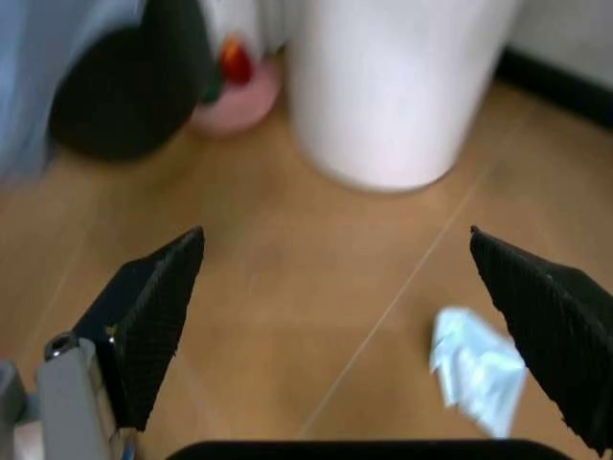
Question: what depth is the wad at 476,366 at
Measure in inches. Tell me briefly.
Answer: From the viewpoint of this photo, the wad at 476,366 is 13.2in away.

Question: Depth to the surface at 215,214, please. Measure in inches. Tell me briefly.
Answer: Relative to the camera, the surface at 215,214 sits at a depth of 19.4in.

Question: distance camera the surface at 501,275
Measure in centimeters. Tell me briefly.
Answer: The surface at 501,275 appears at a camera distance of 10.3cm.

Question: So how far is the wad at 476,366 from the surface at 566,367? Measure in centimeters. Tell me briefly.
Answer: Going straight from the wad at 476,366 to the surface at 566,367 covers 29.7cm.

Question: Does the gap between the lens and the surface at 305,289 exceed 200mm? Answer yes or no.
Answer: Yes

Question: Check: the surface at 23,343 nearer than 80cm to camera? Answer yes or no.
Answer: Yes

